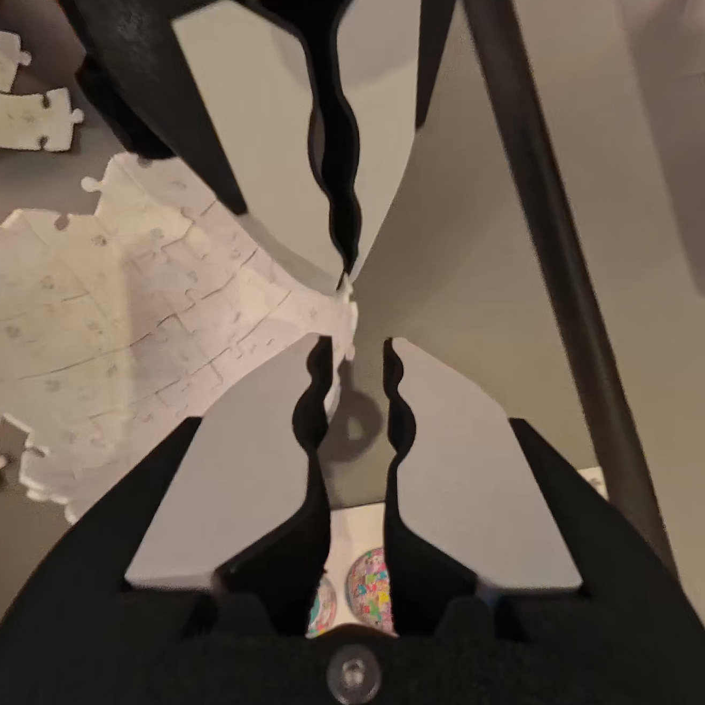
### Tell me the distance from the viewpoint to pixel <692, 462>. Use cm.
about 22.0 cm

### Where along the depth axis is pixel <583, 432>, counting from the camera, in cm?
about 21.9 cm

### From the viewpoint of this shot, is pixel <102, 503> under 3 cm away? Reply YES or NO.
NO

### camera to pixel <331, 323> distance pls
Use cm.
about 17.5 cm

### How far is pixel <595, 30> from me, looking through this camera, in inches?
about 8.8 in

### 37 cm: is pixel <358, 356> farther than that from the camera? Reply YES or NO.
NO

